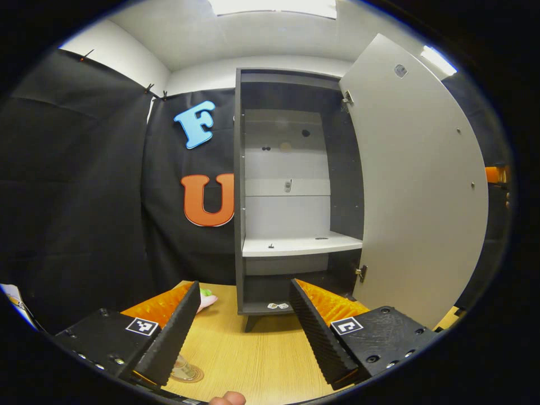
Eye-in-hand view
the point at [289, 155] depth (inches): 27
the point at [329, 152] camera range (inches): 26
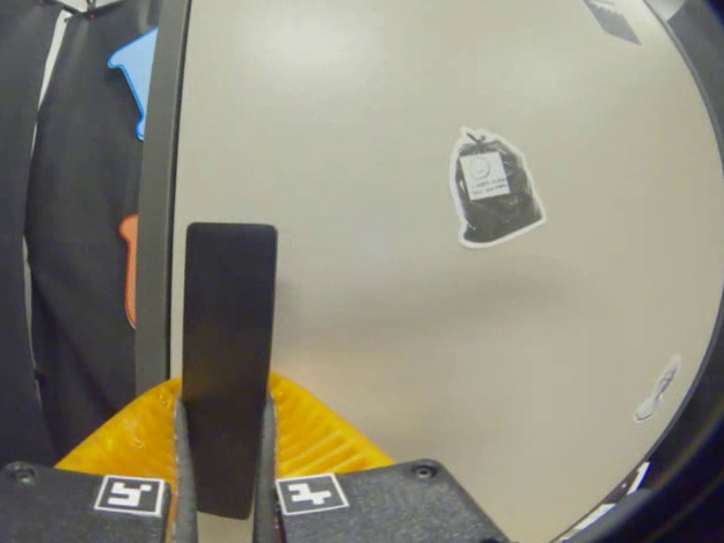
the point at [482, 7] depth (inches): 6
the point at [502, 237] camera range (inches): 6
